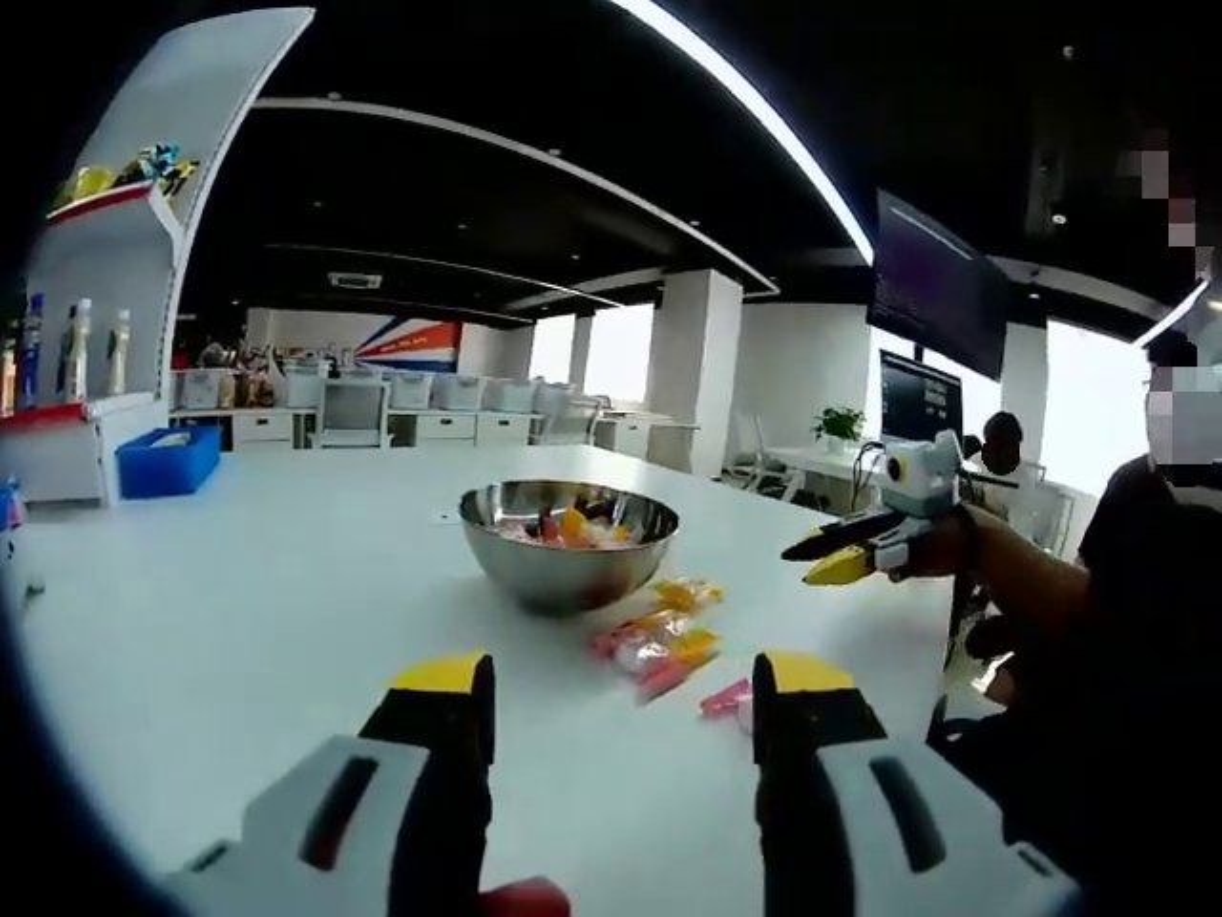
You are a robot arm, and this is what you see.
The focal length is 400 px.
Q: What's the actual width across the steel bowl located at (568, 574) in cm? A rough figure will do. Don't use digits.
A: fifteen centimetres
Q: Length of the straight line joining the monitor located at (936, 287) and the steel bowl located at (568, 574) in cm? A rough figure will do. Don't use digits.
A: one hundred seven centimetres
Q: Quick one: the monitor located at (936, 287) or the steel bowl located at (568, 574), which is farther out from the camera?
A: the monitor
